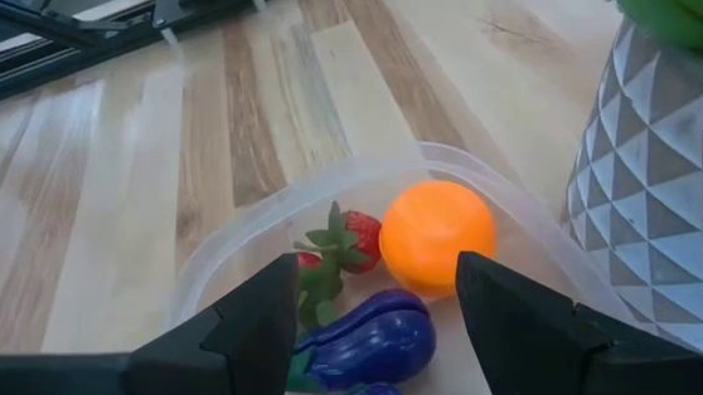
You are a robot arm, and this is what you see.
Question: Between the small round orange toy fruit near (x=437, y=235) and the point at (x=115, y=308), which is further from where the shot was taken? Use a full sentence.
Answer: Between the point at (x=115, y=308) and the small round orange toy fruit near (x=437, y=235), the more distant from the lens is the point at (x=115, y=308).

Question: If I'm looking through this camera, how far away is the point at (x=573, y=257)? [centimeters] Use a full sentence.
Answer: From the viewpoint of this photo, the point at (x=573, y=257) is 17.3 cm away.

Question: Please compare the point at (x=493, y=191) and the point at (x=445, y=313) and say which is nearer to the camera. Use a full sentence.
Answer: Weighing the point at (x=493, y=191) against the point at (x=445, y=313) for camera distance, the nearer is the point at (x=445, y=313).

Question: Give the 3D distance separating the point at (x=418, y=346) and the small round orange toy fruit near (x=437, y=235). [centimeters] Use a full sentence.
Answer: The estimated distance from the small round orange toy fruit near (x=437, y=235) to the point at (x=418, y=346) is 4.4 cm.

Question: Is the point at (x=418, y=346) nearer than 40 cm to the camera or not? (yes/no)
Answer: Yes

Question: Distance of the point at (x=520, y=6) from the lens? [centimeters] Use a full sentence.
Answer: The point at (x=520, y=6) appears at a camera distance of 34.5 cm.

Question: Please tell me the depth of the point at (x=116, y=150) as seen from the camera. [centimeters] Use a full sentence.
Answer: Looking through the camera, the point at (x=116, y=150) is about 35.0 cm away.

